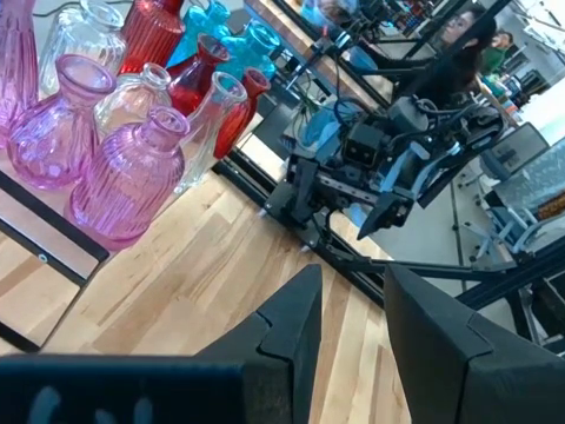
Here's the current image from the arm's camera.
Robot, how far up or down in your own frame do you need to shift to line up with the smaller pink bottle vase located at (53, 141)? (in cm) 1.1 centimetres up.
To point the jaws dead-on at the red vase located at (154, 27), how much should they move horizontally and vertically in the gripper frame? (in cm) 19.8 centimetres left and 10.8 centimetres up.
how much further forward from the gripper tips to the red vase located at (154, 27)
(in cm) That'd be 36.6 centimetres.
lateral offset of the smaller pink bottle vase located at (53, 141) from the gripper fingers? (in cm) From here, 21.0 centimetres left.
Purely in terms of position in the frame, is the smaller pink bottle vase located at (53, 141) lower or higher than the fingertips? In the frame, the smaller pink bottle vase located at (53, 141) appears higher than the fingertips.
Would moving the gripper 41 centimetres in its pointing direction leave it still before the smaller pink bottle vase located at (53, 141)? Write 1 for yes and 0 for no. 0
